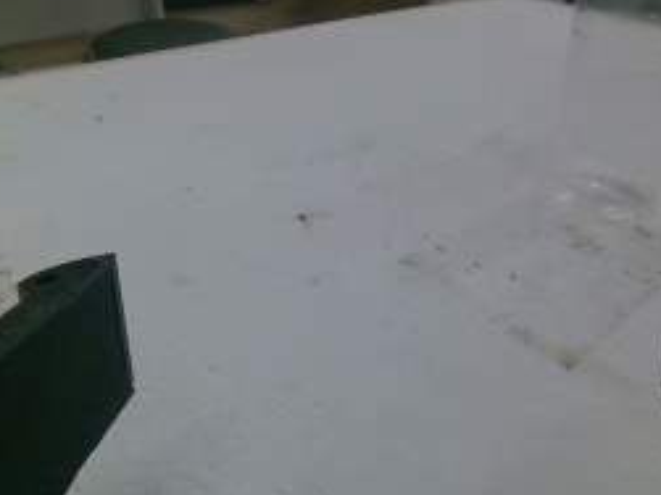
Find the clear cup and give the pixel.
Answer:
(641, 85)

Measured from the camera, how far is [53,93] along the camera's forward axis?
35.5cm

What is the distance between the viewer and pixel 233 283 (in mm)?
207

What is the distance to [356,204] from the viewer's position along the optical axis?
0.255 m

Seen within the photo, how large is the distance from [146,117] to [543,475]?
10.97 inches

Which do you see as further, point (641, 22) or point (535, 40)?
point (535, 40)

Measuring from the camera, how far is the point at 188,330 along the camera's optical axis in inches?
7.30

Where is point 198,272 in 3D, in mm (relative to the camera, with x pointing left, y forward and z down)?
(48, 211, 9)

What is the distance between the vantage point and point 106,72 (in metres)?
0.388

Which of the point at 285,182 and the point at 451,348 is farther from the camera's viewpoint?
the point at 285,182

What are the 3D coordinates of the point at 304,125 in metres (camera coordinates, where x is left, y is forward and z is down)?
(0.014, 0.325, -0.069)

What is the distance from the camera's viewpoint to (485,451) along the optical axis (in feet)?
0.490

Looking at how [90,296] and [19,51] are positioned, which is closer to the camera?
[90,296]

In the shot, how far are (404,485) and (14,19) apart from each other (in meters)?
1.864

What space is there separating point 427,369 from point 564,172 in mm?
146

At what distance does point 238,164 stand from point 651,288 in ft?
0.623

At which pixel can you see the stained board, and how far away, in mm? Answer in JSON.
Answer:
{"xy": [314, 154], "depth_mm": 296}

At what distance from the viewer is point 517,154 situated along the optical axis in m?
0.304

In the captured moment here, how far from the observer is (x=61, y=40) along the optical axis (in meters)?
1.751
